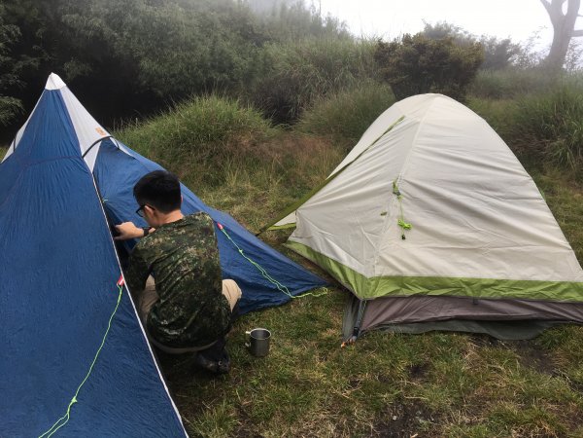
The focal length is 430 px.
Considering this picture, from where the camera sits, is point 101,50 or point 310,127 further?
point 101,50

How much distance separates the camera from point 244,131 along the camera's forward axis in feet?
21.5

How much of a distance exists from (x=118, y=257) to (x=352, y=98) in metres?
5.75

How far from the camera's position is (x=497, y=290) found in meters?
2.98

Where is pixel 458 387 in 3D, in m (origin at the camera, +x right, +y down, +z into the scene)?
(0.98, 1.00, 2.52)

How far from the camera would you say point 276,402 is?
2.40m

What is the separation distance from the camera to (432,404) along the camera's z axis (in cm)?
240

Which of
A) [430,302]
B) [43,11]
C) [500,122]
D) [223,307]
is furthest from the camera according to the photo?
[43,11]

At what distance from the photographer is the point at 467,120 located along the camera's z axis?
362 cm

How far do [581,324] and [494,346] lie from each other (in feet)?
2.25

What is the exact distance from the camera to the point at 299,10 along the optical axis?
12.8 metres

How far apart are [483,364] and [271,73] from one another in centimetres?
761

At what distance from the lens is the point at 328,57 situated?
8.53m

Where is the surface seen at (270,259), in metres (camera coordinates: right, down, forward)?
(-0.17, 0.32, 3.39)

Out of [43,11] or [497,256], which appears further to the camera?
[43,11]

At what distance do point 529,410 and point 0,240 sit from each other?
3.11 metres

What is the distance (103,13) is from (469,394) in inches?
352

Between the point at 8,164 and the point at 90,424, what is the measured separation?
2.10 m

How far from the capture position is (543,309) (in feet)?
9.76

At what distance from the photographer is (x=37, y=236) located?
2.41 meters

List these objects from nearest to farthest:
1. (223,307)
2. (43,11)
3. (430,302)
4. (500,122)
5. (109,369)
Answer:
(109,369)
(223,307)
(430,302)
(500,122)
(43,11)

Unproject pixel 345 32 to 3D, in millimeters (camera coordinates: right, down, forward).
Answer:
(1502, -5182, 11859)

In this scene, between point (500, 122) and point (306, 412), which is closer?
point (306, 412)
